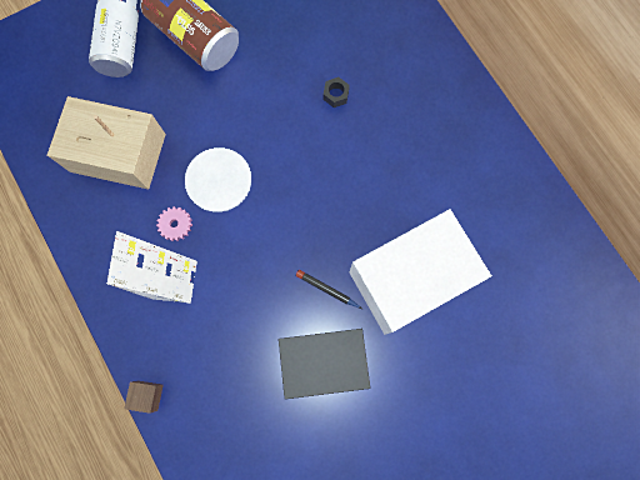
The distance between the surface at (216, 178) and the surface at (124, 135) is 122 mm.
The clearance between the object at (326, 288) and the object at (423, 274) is 8 mm.
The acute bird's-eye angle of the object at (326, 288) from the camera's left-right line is 29 deg.
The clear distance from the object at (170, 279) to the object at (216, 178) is 66 mm.
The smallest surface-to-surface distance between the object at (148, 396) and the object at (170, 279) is 98 mm.
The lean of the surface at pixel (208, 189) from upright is 90 deg.
